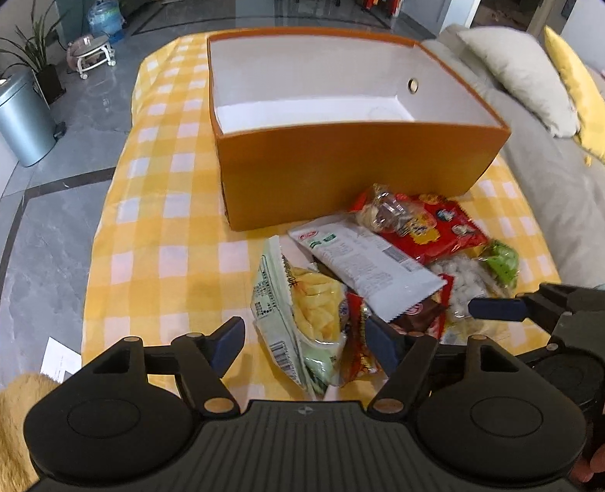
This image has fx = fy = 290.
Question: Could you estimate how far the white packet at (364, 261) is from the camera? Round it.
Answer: Somewhere near 21 cm.

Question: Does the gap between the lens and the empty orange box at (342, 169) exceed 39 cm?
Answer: no

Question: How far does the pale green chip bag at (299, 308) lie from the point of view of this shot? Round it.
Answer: It's 17 cm away.

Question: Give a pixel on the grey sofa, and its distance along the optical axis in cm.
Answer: (542, 149), 46 cm

